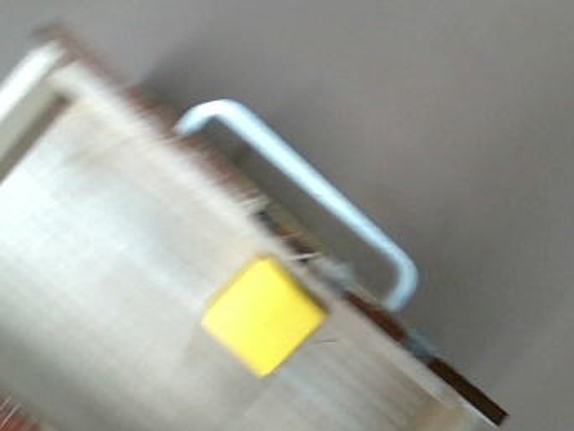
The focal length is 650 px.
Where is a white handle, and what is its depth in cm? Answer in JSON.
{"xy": [245, 128], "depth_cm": 41.8}
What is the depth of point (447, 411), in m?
0.400
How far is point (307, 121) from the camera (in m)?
0.521
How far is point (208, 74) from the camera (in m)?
0.509
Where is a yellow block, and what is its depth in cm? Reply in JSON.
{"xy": [260, 316], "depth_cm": 37.0}
